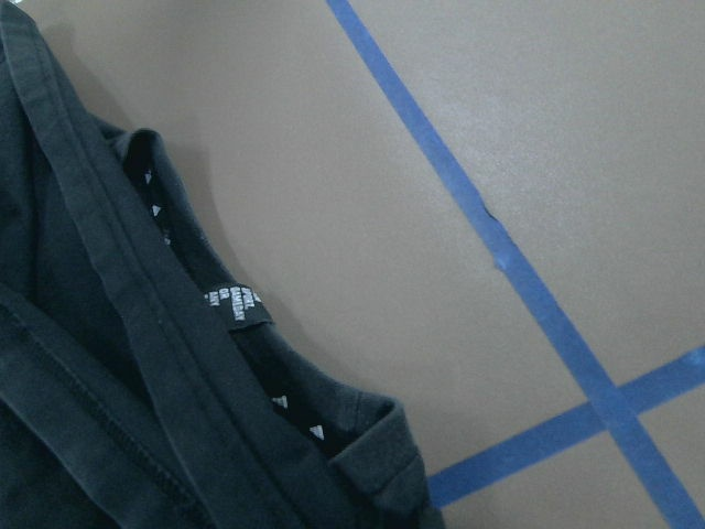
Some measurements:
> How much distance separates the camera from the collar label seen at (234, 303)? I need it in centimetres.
about 20 centimetres
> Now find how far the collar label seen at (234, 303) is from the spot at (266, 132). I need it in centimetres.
about 9 centimetres
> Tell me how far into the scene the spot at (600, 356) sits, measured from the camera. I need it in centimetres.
about 17 centimetres
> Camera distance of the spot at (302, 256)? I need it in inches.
about 9 inches
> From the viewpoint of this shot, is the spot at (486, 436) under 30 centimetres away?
yes
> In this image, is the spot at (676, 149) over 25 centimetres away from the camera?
no
